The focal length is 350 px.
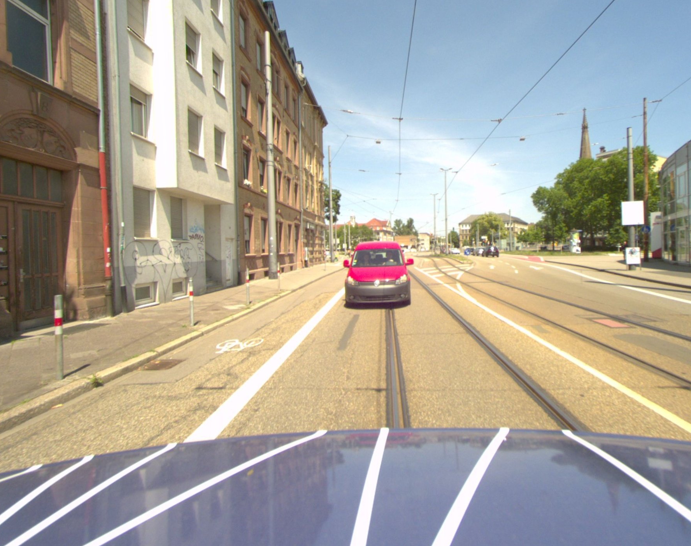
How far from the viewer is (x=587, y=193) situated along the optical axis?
65.4 meters

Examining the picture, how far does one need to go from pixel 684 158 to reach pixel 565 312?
19.3 metres

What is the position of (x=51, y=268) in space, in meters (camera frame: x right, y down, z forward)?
(-6.31, -0.13, 8.52)

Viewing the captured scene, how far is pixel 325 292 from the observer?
48.2 ft

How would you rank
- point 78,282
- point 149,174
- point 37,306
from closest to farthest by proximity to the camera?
1. point 37,306
2. point 78,282
3. point 149,174

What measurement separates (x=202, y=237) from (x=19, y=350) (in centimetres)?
717

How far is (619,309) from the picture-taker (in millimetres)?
8227

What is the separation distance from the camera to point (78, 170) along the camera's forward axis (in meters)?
8.35

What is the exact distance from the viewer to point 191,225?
12806 mm

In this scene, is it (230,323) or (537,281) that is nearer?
(230,323)

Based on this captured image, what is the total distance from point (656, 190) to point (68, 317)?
258 feet

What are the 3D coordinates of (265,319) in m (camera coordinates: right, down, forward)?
(-1.98, 1.17, 9.46)

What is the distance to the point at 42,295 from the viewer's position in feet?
27.1

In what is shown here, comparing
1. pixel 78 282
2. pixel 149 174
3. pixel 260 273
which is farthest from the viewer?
pixel 260 273

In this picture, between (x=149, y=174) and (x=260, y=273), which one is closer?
(x=149, y=174)

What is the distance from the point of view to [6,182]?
7.27m

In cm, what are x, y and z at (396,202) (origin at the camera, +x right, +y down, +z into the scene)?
(440, -594, 2912)

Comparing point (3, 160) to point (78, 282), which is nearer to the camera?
point (3, 160)

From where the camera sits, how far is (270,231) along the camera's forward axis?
61.7 ft

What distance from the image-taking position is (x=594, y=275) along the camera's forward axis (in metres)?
18.5

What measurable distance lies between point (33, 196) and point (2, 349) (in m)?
3.11

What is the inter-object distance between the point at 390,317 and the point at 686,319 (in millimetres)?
6452

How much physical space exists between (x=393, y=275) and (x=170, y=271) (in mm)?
7051
